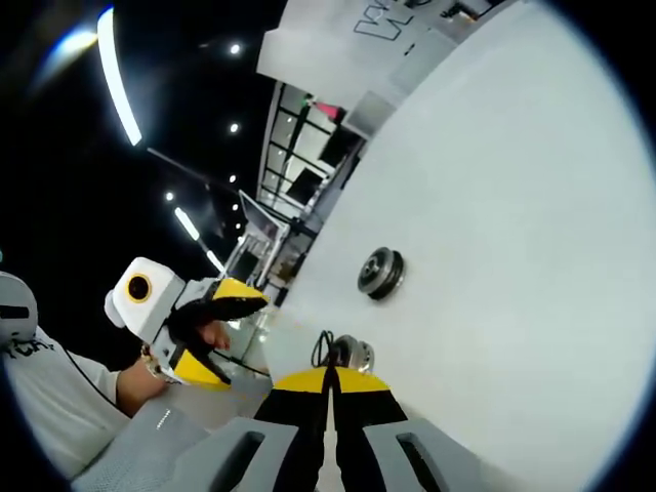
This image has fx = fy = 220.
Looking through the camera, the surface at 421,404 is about 8.1 cm away.
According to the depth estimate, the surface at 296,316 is 40.7 cm from the camera.
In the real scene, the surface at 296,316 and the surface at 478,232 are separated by 35.9 cm, point to point.
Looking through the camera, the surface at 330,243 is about 47.9 cm away.
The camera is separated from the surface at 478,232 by 10.7 cm.
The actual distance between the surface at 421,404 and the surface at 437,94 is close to 54.9 cm.
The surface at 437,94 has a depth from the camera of 33.3 cm.
